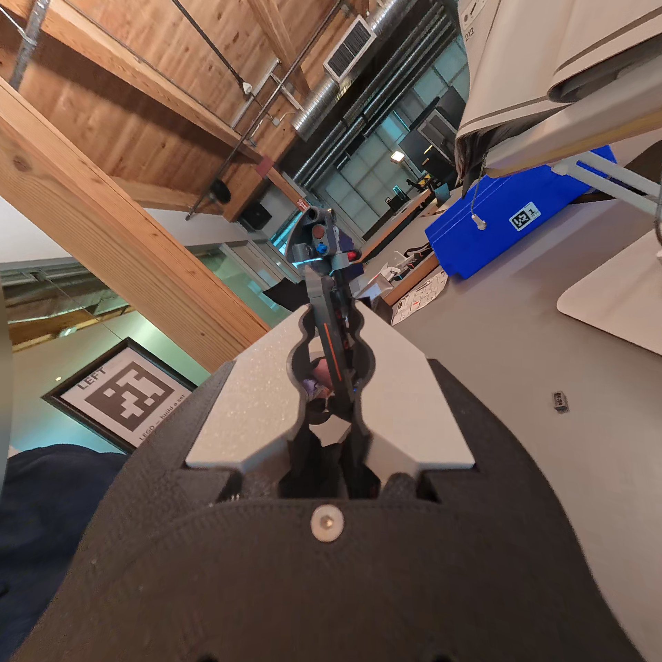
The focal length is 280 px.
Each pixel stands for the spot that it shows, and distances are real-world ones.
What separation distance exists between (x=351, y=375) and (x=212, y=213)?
568.8 centimetres

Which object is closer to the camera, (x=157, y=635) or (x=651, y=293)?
(x=157, y=635)

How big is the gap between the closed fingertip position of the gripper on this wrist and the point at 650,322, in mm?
262

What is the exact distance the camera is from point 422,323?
56.2 centimetres

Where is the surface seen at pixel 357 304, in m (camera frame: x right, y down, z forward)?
(0.012, -0.012, 0.127)

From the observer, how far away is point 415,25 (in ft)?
14.395

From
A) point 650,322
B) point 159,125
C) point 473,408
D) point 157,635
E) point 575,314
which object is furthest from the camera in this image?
point 159,125

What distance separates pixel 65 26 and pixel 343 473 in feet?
9.676

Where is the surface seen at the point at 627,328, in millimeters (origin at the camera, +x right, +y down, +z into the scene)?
(248, -2, 232)

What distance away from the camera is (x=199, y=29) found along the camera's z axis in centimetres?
261.2

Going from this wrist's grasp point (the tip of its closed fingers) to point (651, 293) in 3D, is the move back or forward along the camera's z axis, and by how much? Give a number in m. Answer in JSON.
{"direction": "forward", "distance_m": 0.085}

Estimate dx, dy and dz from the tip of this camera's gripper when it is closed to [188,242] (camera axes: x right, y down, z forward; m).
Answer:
(-1.910, -1.175, 3.568)

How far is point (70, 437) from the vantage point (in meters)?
1.933

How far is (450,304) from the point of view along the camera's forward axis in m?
0.526

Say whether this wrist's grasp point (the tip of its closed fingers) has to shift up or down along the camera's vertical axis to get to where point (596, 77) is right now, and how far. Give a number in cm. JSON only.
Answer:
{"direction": "up", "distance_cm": 10.3}

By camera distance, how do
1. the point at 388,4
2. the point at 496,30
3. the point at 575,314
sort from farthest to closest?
the point at 388,4 → the point at 575,314 → the point at 496,30

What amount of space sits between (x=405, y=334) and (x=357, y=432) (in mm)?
529

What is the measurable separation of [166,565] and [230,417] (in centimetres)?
3.3

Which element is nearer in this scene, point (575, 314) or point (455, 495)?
point (455, 495)

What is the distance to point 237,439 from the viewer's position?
0.222 feet

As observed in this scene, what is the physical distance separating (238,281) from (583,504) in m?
4.606

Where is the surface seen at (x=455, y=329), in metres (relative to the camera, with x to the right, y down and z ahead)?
(0.201, -0.003, 0.447)

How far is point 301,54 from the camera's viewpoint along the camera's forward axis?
3.418 metres

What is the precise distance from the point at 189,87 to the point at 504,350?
13.959 feet

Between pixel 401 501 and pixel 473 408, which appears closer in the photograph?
pixel 401 501

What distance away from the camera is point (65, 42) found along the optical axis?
68.04 inches

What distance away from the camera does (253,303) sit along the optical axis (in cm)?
434.0
